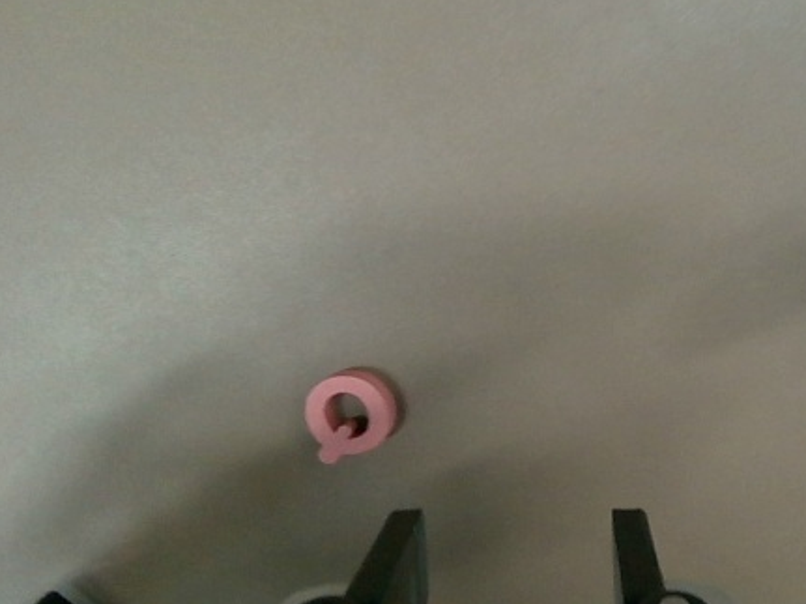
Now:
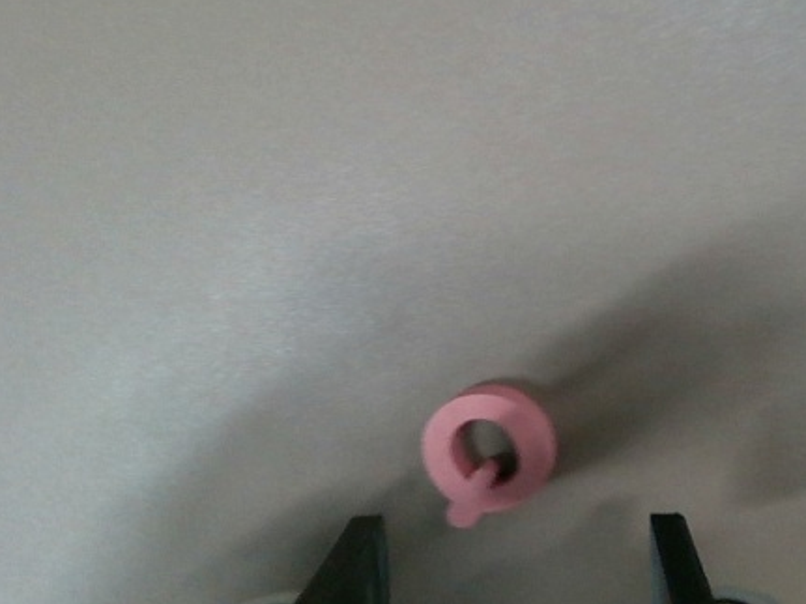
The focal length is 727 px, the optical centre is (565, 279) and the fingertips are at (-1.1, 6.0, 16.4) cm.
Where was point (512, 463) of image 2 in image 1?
[365, 423]
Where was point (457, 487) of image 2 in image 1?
[326, 436]
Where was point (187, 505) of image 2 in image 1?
[125, 437]
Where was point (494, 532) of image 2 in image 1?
[350, 466]
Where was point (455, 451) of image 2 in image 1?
[327, 413]
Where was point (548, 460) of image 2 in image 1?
[390, 423]
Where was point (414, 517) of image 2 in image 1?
[294, 454]
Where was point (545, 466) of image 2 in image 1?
[387, 426]
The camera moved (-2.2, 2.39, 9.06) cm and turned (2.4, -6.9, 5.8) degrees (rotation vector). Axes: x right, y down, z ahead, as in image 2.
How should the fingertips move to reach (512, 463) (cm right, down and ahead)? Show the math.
Match in image 1: (365, 423)
Lens distortion: too large to triangulate
Depth by eye: about 18.7 cm
Right of the camera = (x - centre x) * depth / focal length = (512 - 565) * 18.7 / 727 = -1.4 cm
Down from the camera = (y - centre y) * depth / focal length = (463 - 279) * 18.7 / 727 = 4.7 cm
From the fingertips = (right, down, depth) - fingertips = (-1.4, 4.7, 18.7) - (-1.1, 6.0, 16.4) = (-0.3, -1.3, 2.3) cm
Between the fingers? no
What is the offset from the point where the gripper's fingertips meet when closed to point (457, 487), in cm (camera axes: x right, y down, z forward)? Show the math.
Match in image 1: (326, 436)
Lens distortion: small, but the point shifts too little to triangulate reliably
Depth by eye: about 18.3 cm
Right of the camera = (x - centre x) * depth / focal length = (457 - 565) * 18.3 / 727 = -2.7 cm
Down from the camera = (y - centre y) * depth / focal length = (487 - 279) * 18.3 / 727 = 5.2 cm
From the fingertips = (right, down, depth) - fingertips = (-2.7, 5.2, 18.3) - (-1.1, 6.0, 16.4) = (-1.6, -0.8, 1.9) cm
Between the fingers? no
